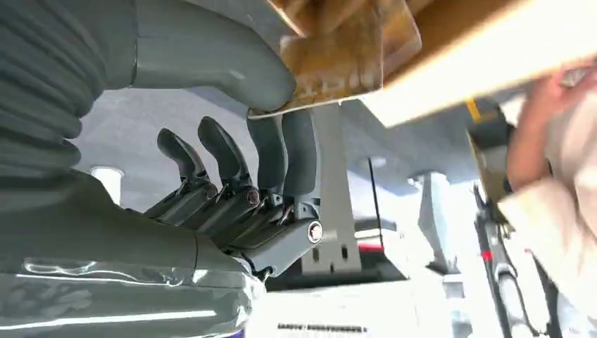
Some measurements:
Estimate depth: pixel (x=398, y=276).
1004 millimetres
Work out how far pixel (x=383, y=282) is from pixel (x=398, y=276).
73 millimetres
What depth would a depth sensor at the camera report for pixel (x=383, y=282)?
965 millimetres
